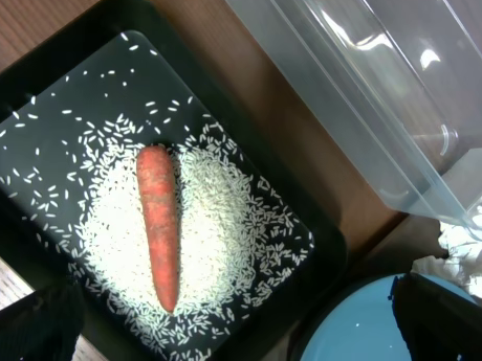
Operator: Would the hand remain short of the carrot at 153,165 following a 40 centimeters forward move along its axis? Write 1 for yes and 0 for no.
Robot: 0
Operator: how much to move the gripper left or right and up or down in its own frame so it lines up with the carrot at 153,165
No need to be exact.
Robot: Left 6 centimeters; down 3 centimeters
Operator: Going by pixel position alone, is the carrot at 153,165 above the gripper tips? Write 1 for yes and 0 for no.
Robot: 1
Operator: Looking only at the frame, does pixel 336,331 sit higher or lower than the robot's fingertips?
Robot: Lower
